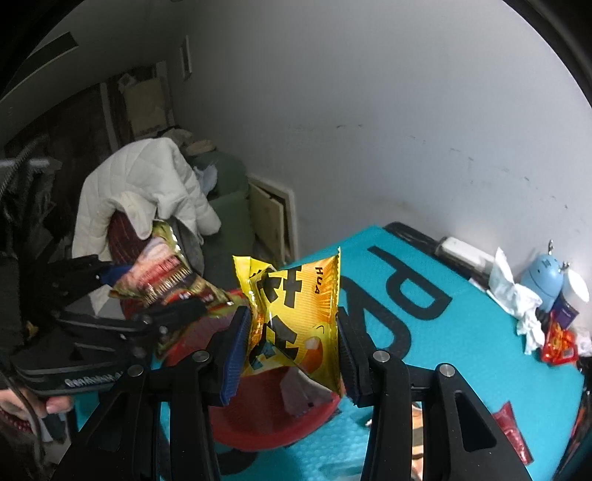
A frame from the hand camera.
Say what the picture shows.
A gripper holds a yellow snack packet above a red container on a teal surface, while another gripper holds a second packet on the left.

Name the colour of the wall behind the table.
The wall is a pale grey-white.

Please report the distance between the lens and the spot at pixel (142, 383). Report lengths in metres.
0.056 metres

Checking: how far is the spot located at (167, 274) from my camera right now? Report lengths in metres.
0.137 metres

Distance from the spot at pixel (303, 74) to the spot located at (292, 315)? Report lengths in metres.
0.690 metres

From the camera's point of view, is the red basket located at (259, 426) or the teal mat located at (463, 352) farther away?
the teal mat

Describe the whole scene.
Two black grippers are working over a teal surface with large dark lettering, one holding a yellow packet in the centre and the other a multicoloured packet on the left. A red container sits beneath them, and a round blue object, crumpled white tissue or plastic and red packets lie towards the right. Behind are a plain pale wall and a white quilted cloth draped over something on the left.

